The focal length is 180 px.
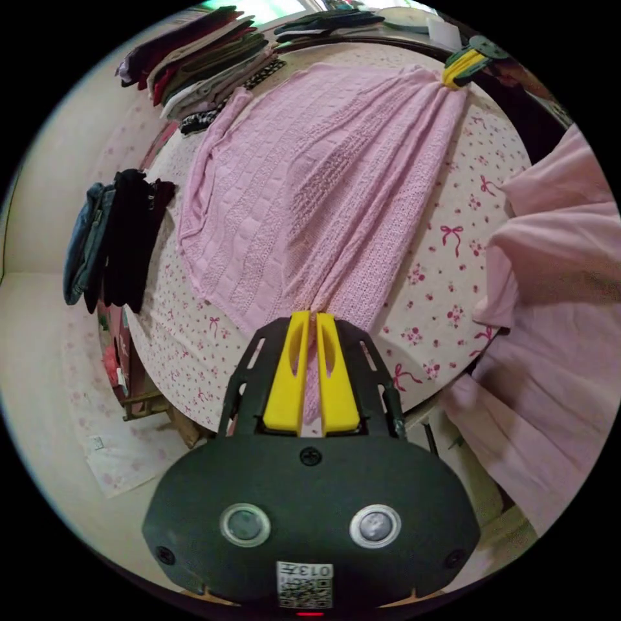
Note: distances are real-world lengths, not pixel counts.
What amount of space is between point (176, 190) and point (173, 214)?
10.1cm

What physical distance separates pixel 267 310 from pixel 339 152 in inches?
8.72

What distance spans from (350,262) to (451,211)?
0.144 meters

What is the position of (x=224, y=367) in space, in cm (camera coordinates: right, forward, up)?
(-15.4, 28.8, -8.8)

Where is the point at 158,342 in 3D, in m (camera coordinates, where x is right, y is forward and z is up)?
(-0.435, 0.400, -0.073)

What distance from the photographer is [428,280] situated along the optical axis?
0.174 metres

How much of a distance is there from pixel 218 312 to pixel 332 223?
230 millimetres

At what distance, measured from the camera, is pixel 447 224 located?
0.160m

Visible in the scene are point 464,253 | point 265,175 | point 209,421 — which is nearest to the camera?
point 464,253

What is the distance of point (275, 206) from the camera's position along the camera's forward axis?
9.01 inches

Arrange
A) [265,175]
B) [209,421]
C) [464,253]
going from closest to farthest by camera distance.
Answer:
[464,253] < [265,175] < [209,421]

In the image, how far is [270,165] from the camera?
0.229m

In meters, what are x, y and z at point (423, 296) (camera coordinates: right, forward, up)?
(0.119, 0.177, 0.022)

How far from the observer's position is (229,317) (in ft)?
0.898

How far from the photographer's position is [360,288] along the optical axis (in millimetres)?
183

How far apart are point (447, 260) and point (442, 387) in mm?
147

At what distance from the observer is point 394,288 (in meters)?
0.187

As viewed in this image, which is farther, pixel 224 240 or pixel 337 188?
pixel 224 240

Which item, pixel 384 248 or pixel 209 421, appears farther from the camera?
pixel 209 421

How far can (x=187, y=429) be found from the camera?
1.112m

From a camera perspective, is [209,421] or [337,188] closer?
[337,188]

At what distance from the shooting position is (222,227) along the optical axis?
0.271 m

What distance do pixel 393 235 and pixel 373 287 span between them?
0.195 ft
